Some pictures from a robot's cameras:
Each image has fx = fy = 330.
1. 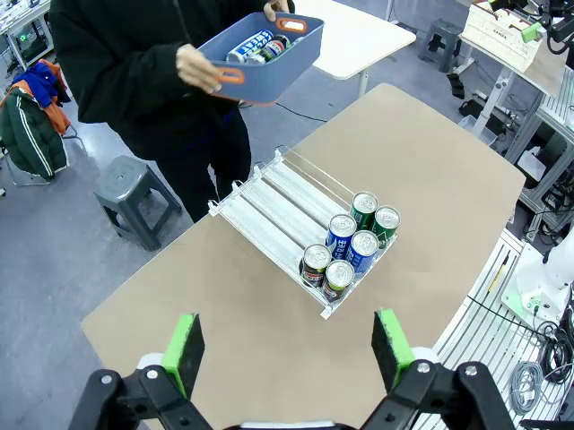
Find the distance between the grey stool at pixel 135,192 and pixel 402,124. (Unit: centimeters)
120 centimeters.
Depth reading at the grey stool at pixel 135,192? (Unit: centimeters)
143 centimeters.
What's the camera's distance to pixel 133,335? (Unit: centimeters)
62 centimeters.
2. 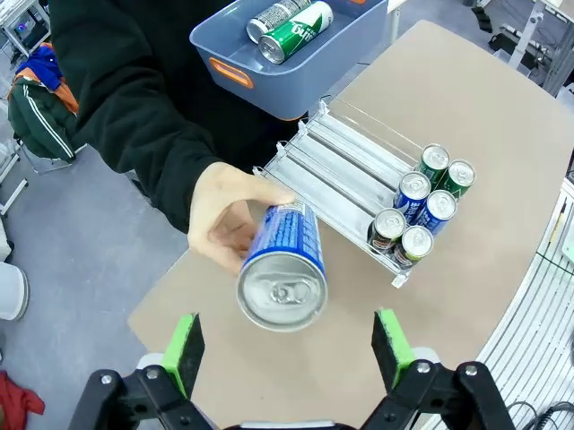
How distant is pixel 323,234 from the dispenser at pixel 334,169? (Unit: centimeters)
14 centimeters.
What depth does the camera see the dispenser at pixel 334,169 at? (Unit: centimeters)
68 centimeters.
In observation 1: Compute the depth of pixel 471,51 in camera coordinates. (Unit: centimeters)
257 centimeters.
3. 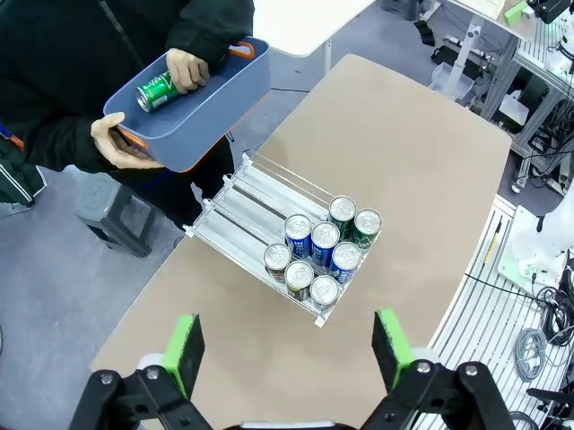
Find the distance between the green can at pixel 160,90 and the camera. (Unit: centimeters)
51 centimeters.
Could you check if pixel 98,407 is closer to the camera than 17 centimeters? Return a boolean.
True
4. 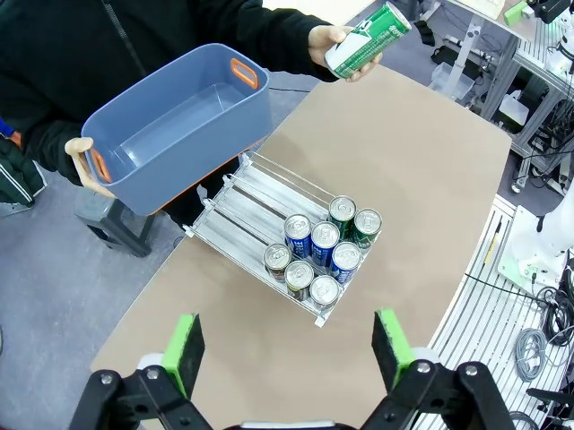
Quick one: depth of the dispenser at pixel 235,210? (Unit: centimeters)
75 centimeters.
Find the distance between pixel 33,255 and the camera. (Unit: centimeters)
171 centimeters.
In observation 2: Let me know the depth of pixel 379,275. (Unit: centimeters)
59 centimeters.
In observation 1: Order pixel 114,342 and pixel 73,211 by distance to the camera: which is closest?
Pixel 114,342.
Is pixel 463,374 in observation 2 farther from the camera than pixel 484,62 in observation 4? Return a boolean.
False
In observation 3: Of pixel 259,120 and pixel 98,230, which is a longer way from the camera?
Pixel 259,120.
